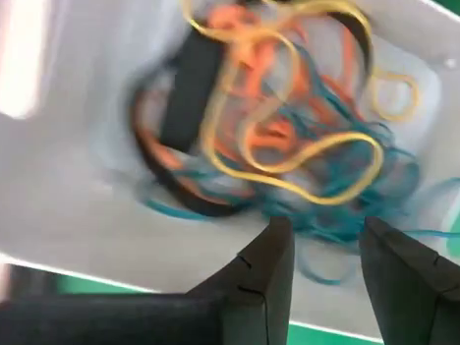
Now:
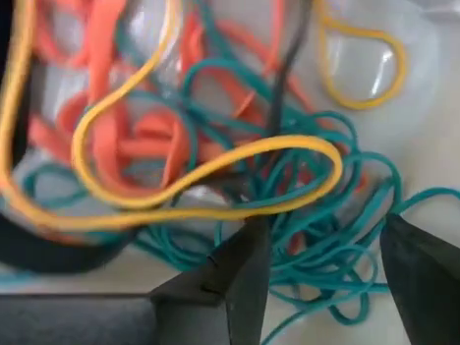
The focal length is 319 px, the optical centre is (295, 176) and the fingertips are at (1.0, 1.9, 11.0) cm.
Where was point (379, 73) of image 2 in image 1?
[405, 100]
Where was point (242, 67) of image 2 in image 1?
[328, 95]
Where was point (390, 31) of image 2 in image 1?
[411, 76]
